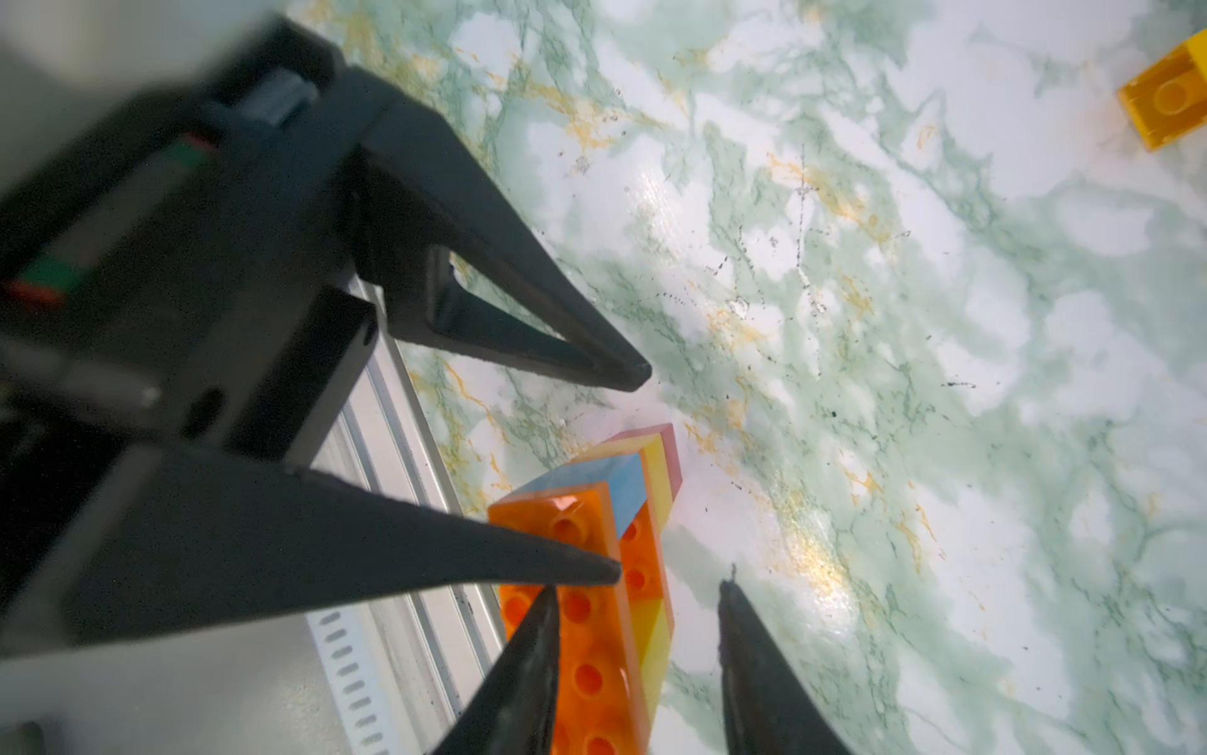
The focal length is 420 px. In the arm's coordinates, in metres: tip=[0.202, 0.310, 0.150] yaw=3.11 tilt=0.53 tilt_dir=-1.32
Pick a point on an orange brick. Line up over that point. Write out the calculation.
Orange brick: pixel (595, 653)
Spot straight below the gripper: (676, 485)
Gap right in the image ≈ -0.014 m
Gap up in the image ≈ -0.011 m
Image right, in the arm's axes = (cos(yaw), sin(yaw)) = (cos(3.11), sin(3.11)) = (-1.000, 0.032)
Image up, in the arm's axes = (-sin(yaw), cos(yaw)) = (-0.032, -1.000)
Move = gap right * image right + gap up * image up = -0.014 * (-1.000, 0.032) + (-0.011) * (-0.032, -1.000) = (0.014, 0.011) m
Goal = tip + move = (0.202, 0.310) + (0.014, 0.011) = (0.216, 0.321) m
Length of the move = sqrt(0.014^2 + 0.011^2) = 0.018 m
Lined up already (within 0.02 m)? 0.018 < 0.02, so yes
